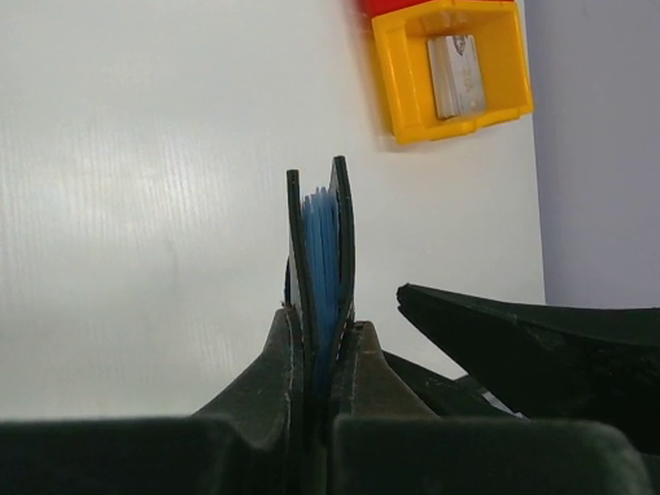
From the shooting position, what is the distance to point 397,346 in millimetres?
521

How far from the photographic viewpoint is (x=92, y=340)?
0.338 meters

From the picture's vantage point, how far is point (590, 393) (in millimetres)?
147

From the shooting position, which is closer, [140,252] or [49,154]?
[49,154]

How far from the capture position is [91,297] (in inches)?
13.33

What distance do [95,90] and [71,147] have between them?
4.2 cm

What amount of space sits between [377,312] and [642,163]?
16.74 inches

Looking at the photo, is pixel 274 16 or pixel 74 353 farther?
pixel 274 16

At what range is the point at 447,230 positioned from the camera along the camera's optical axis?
58.4 centimetres

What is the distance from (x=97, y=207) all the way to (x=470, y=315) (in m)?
0.273

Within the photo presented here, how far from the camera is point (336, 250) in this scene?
5.16 inches

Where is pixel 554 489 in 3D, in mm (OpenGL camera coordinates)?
(13, -14, -29)

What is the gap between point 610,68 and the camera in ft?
2.173

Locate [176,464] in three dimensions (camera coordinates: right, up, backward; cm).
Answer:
(-1.0, -1.4, -3.2)

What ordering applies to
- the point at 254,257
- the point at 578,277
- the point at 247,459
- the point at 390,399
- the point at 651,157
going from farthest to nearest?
the point at 578,277
the point at 651,157
the point at 254,257
the point at 390,399
the point at 247,459

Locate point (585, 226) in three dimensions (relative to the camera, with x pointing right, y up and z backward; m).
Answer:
(0.365, 0.031, -0.704)

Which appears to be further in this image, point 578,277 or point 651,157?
point 578,277

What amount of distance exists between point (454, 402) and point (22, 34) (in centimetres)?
33.6

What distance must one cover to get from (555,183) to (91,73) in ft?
2.041

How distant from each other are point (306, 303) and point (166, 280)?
276 mm

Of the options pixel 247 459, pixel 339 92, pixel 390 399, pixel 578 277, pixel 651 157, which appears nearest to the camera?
pixel 247 459

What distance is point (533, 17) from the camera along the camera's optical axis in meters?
0.735

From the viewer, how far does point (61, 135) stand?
1.092ft
